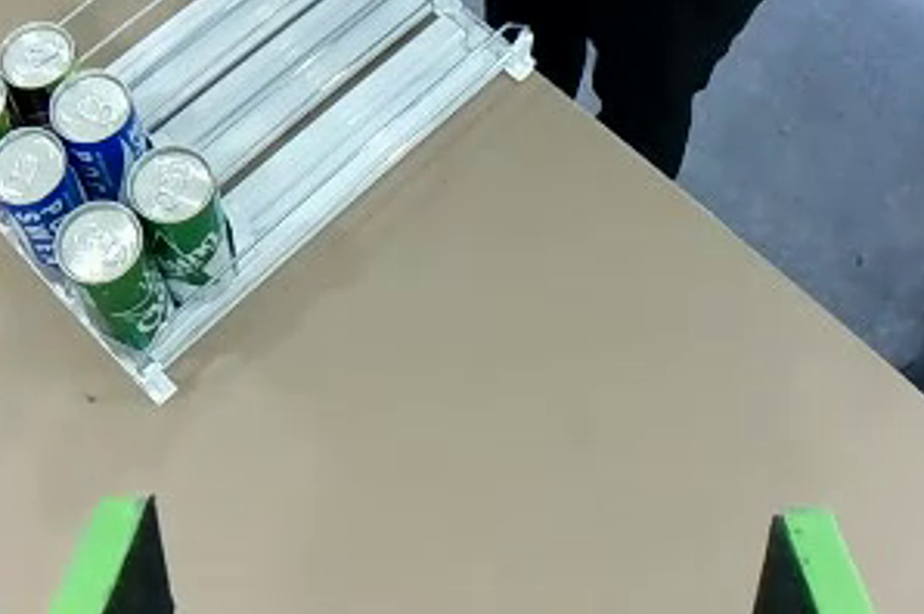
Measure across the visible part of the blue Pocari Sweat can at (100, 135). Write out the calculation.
Actual size ≈ 4.5 cm
Endpoints: (68, 153), (134, 118)
Size in the image = √((134 − 68)² + (153 − 118)²) = 75 px
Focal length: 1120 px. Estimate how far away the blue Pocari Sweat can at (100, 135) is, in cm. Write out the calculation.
Distance from the camera = focal length × actual size ÷ size in the image = 1120 × 4.5 ÷ 75 = 67.2 cm
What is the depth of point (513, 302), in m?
0.769
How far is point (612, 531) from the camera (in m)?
0.705
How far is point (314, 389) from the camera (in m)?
0.735
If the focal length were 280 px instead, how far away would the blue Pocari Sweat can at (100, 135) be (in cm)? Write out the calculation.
Distance from the camera = focal length × actual size ÷ size in the image = 280 × 4.5 ÷ 75 = 16.8 cm
